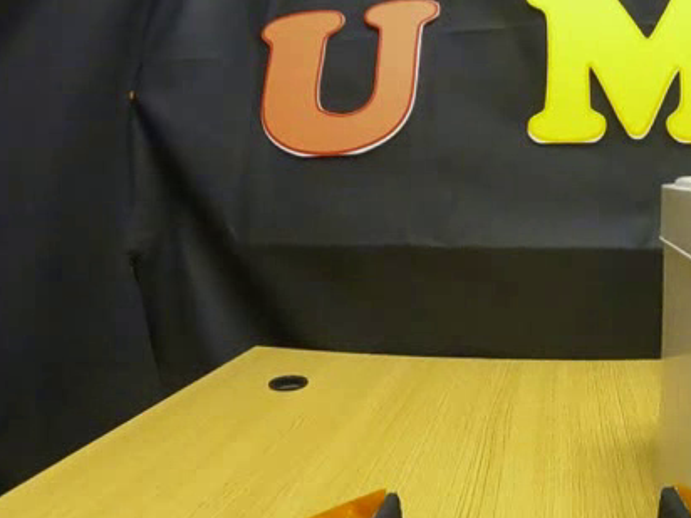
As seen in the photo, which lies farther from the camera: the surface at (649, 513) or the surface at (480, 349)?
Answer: The surface at (480, 349) is deeper.
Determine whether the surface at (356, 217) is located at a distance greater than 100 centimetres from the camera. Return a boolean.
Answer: false
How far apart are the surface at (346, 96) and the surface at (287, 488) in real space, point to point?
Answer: I get 60.5 centimetres.
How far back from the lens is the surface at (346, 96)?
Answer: 77.5 centimetres or so.
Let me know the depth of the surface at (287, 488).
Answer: The depth is 42.2 centimetres.
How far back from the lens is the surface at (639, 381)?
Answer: About 54.1 centimetres.
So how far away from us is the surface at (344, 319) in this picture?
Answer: 78.5 centimetres from the camera.
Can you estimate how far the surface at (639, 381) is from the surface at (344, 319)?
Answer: I get 42.3 centimetres.
